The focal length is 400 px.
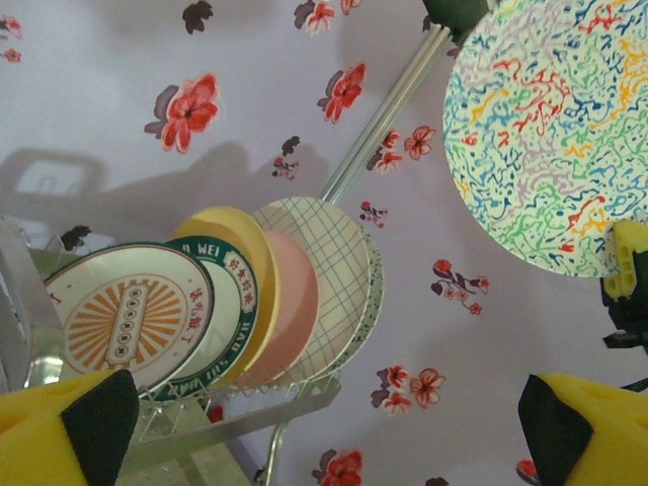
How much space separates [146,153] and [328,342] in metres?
0.349

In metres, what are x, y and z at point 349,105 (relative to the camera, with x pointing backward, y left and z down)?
(-0.749, -0.049, -0.258)

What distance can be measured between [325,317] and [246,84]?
0.355 meters

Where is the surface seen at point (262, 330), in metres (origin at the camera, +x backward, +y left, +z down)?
(-0.391, 0.060, 0.086)

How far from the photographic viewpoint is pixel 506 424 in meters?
0.631

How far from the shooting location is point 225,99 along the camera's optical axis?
570 millimetres

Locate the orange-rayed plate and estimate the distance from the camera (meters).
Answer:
(127,314), 0.375 meters

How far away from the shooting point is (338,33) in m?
0.636

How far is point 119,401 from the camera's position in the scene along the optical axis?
3.43 inches

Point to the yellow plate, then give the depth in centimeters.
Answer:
(248, 238), 43.7 centimeters

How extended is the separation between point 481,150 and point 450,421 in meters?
0.518

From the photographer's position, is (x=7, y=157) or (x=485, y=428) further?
(x=485, y=428)

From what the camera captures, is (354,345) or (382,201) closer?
(354,345)

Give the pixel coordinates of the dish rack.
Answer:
(243, 405)

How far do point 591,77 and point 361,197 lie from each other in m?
0.517

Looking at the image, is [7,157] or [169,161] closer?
[7,157]

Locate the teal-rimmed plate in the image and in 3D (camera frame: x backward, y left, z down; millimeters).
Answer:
(231,294), at (-424, 99, 55)

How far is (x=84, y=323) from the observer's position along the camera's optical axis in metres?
0.368

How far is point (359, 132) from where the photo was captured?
0.812 metres

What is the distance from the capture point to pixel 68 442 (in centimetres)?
7.1

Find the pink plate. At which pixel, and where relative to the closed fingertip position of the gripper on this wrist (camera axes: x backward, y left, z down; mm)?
(296, 309), offset (-376, 34, 49)

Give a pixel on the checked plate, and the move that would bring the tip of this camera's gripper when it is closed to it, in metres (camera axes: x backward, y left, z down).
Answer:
(329, 253), offset (-0.414, -0.006, -0.016)

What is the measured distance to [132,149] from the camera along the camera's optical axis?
0.519 metres
